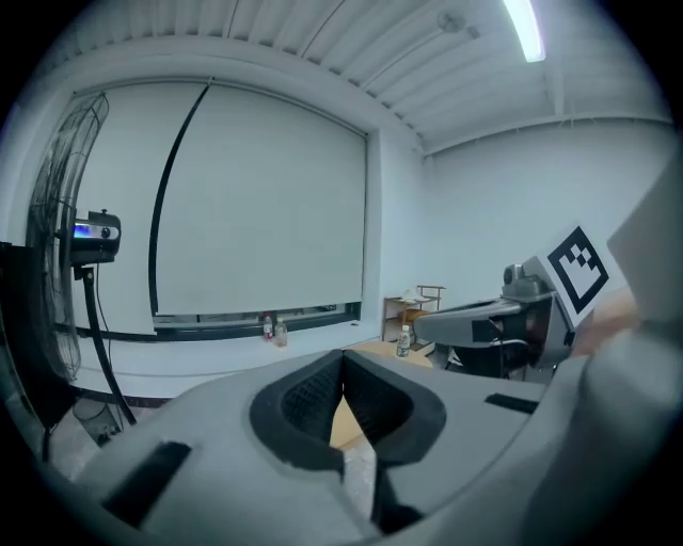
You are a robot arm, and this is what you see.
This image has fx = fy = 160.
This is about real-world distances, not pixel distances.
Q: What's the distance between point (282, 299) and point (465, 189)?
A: 2.49m
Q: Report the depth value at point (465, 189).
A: 1.66m
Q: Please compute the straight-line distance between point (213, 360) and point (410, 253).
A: 2.06m
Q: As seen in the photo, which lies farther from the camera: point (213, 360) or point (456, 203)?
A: point (456, 203)
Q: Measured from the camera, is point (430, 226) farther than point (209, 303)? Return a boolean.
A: true
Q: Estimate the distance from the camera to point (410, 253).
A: 1.80m
